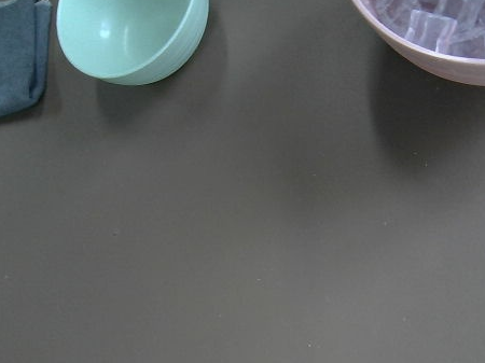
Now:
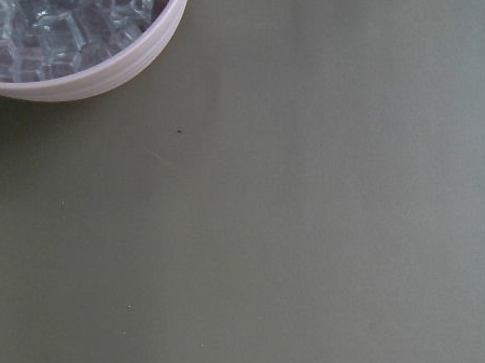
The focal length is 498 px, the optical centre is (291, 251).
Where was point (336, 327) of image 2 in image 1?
out of view
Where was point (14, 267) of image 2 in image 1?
[479, 275]
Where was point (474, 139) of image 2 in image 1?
out of view
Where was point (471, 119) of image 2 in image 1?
out of view
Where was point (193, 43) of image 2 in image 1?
out of view
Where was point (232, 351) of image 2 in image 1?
out of view
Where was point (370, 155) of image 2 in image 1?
out of view
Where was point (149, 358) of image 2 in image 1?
out of view
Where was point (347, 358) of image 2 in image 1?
out of view
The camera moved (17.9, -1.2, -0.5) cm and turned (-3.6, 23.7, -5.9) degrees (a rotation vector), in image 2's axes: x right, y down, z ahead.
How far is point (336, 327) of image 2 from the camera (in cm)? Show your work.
Same point in image 1: out of view, so can't triangulate
Depth ≈ 37.0 cm
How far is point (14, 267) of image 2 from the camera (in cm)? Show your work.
Same point in image 1: (479, 275)
Lens distortion: small
Corrected for the turn = (479, 275) rotated by (3.6, -23.7, 5.9) degrees = (263, 250)
Shift in x = 263 - 14 = 249 px
Pixels from centre = 263 - 291 = -28 px
Depth = (focal length * move right - pixels from centre * move ahead) / shift = (498 * 17.9 - (-28) * (-0.5)) / 249 = (8914.2 - 14) / 249 = 8900.2 / 249 = 35.7 cm
